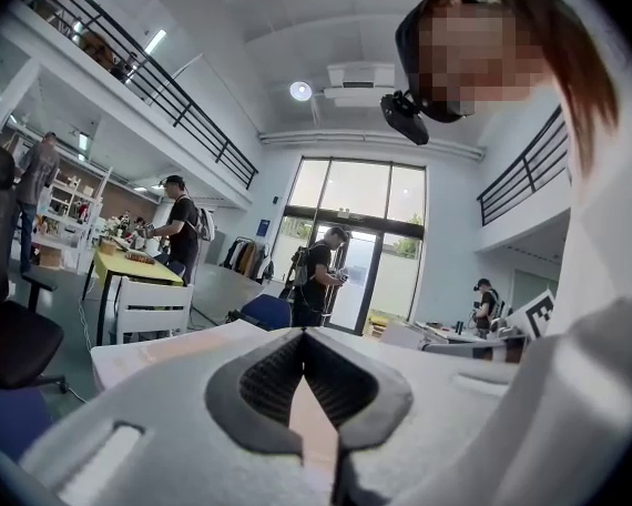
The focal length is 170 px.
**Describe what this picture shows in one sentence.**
A fisheye view past a dark gripper shows a bright, high-ceilinged workspace where several people stand around at tables, some wearing backpacks, with a person in a white top close by on the right.

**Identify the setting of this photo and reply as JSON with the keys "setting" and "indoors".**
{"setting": "open workshop or studio with a mezzanine", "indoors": true}

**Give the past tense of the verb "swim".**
Swam

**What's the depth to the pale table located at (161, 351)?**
34 cm

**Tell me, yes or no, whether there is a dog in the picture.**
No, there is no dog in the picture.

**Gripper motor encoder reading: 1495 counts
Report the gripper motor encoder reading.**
1495 counts

